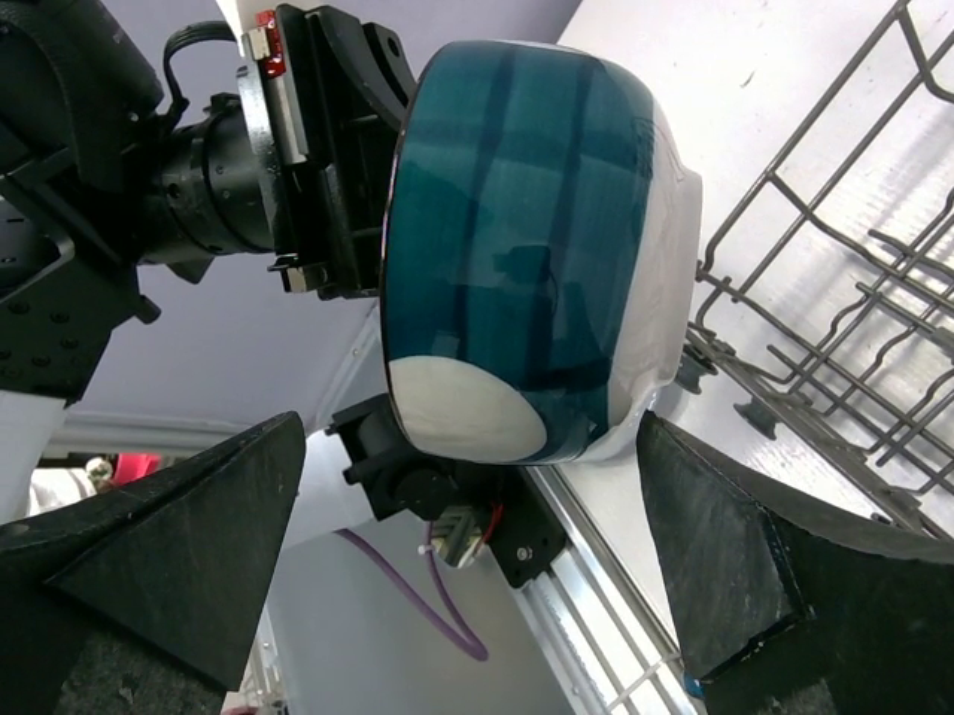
The blue mug lies, in relation to the dish rack at pixel (829, 321), on the left side of it in the image.
Pushing the dish rack at pixel (829, 321) to the blue mug moves it, in depth from the camera, closer
